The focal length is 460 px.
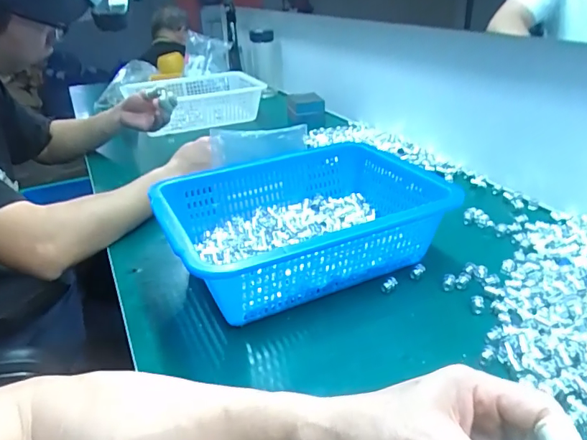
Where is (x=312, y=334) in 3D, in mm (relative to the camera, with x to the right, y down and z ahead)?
(18, 111, 447)

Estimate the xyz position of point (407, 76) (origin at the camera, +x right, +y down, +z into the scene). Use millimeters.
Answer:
(292, -370, 1181)

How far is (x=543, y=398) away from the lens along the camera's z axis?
9.47 inches

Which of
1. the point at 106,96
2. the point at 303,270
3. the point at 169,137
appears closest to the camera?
the point at 303,270

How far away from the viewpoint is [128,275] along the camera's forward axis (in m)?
0.556

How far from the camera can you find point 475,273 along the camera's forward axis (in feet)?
1.664

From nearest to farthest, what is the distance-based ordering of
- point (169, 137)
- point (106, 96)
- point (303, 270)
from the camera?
point (303, 270)
point (169, 137)
point (106, 96)

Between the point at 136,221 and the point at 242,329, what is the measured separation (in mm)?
245

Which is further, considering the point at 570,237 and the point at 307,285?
the point at 570,237

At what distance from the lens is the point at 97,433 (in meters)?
0.293

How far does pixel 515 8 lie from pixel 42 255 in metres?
1.472

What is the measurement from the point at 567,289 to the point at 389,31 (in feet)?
2.529

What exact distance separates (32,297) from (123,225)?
0.240 m

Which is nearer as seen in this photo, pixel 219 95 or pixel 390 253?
pixel 390 253

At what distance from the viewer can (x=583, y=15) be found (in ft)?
4.163

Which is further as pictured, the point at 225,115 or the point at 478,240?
the point at 225,115

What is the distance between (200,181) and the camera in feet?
1.870

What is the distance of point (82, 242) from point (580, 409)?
1.784ft

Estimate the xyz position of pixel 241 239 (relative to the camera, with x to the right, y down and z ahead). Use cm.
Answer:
(-6.0, 2.3, 53.5)

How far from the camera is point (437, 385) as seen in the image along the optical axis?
258mm

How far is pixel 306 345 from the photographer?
438 mm

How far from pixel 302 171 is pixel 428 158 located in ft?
1.010

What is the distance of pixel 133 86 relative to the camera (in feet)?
4.031
